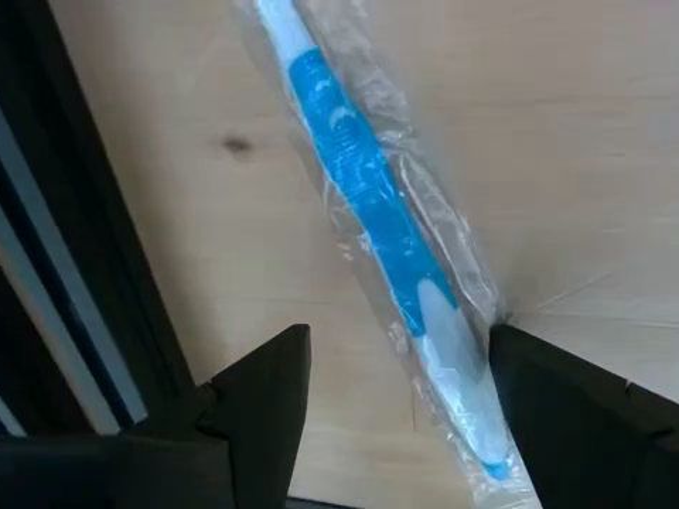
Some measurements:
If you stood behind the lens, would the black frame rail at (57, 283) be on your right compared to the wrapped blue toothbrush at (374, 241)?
no

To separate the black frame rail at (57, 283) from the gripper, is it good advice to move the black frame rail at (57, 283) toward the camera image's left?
yes

